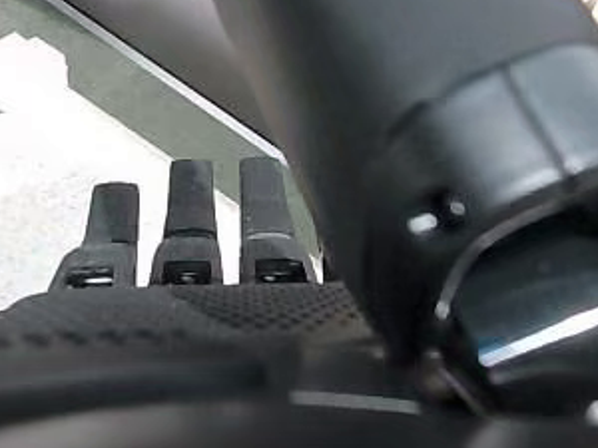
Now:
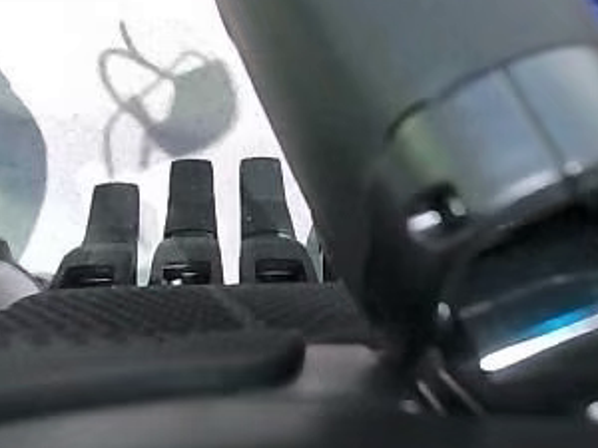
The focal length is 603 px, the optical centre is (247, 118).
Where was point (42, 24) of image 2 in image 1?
out of view
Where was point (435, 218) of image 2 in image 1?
on the gripper
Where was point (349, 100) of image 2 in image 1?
on the gripper
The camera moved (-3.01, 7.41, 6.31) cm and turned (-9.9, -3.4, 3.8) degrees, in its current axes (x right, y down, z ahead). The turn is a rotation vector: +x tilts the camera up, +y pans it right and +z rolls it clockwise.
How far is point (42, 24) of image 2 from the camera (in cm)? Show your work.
In image 1: out of view, so can't triangulate
Depth by eye ~ 57.4 cm
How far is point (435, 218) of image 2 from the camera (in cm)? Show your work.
In image 1: it moves with the camera, so can't triangulate
Depth by eye ~ 5.1 cm
